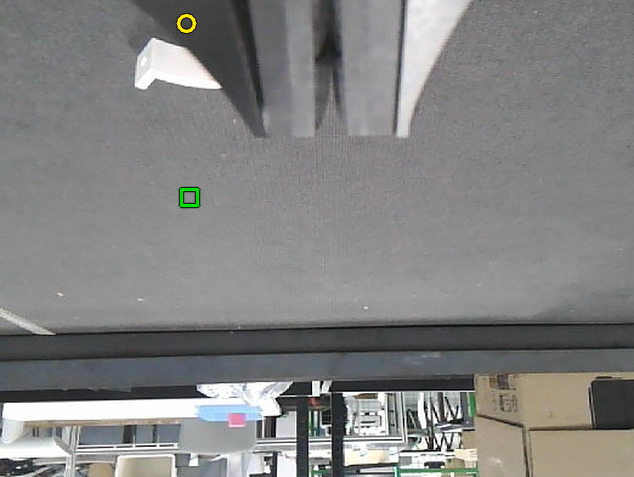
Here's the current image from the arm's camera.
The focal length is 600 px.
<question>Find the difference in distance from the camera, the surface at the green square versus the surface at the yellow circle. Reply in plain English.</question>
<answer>45.1 cm farther.</answer>
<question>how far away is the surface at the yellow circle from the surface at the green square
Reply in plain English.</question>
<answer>~46.1 cm</answer>
